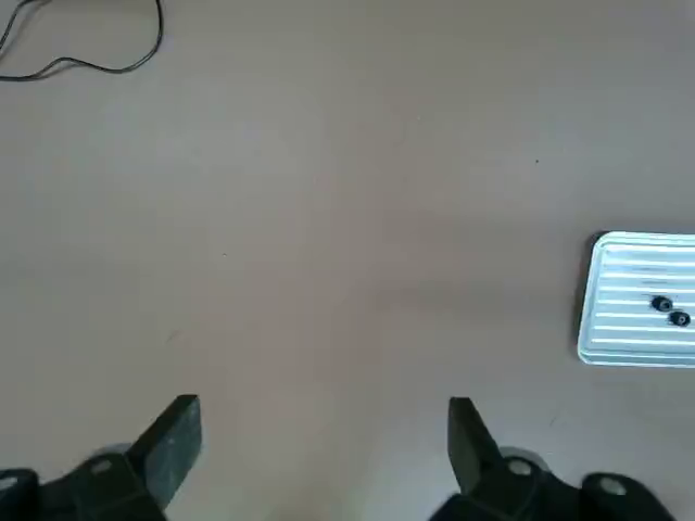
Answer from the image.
**Tell me the distance from the viewpoint to the point at (262, 103). Report lengths in centimetres. No need to be exact. Tell me briefly.**
Its depth is about 56 centimeters.

**Straight-line distance, the point at (463, 28) to the point at (262, 103) in centimetres? No need to be exact. Tell me briefly.**
roughly 28 centimeters

**Measure the point at (341, 333) to the point at (285, 306), straight line. Report lengths in centimetres. No need to be exact. Tell me briefly.**
Roughly 9 centimeters.

**Compute the depth of the point at (285, 306) in camera coordinates. Report lengths in centimetres. No need to be exact. Tell me briefly.**
About 61 centimeters from the camera.

**At what distance from the camera does the point at (463, 28) appear in centimetres? No need to be exact. Tell me briefly.**
Somewhere near 54 centimeters.

**Along the viewing direction, how far away is the point at (341, 333) in centimetres? No need to be exact. Tell me briefly.**
Roughly 62 centimeters.

**Could you work out the distance between the point at (459, 98) and the point at (534, 134) in centimetres? No need to be exact. Tell me briefly.**
~11 centimeters

